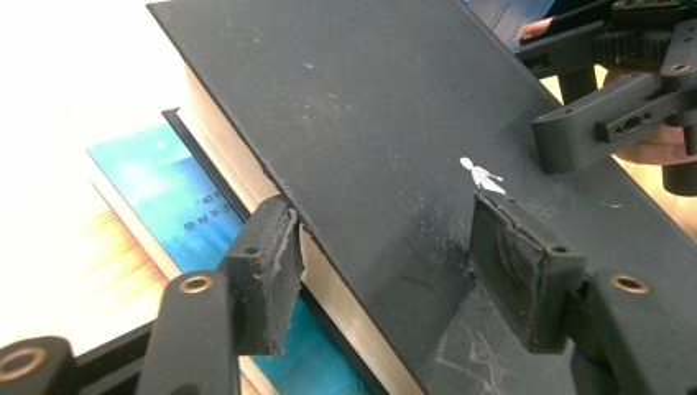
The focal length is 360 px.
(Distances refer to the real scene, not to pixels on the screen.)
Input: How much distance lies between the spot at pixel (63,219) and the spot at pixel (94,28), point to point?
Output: 162 mm.
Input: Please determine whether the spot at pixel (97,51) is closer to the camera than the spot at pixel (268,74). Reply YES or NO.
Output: NO.
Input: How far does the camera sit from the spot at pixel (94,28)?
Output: 252 mm.
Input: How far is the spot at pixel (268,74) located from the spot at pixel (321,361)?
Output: 104 mm.
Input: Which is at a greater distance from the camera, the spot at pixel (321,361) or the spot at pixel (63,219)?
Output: The spot at pixel (63,219).
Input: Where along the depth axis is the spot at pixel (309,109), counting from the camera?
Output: 125 mm.
